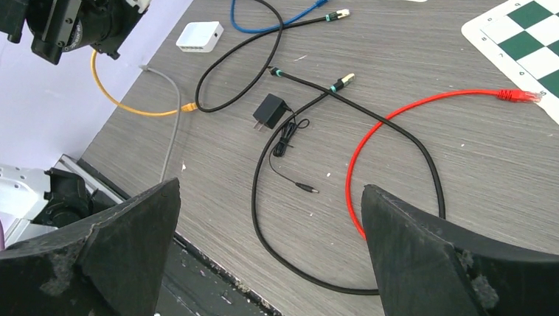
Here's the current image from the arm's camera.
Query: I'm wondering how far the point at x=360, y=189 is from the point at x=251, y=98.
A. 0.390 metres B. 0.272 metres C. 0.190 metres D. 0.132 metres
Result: B. 0.272 metres
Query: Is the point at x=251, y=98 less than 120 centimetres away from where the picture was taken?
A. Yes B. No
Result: A. Yes
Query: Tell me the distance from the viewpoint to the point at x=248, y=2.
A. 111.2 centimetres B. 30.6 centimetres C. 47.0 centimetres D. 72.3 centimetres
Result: D. 72.3 centimetres
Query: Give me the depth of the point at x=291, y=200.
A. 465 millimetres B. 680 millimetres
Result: A. 465 millimetres
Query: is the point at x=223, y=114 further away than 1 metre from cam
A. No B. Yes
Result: A. No
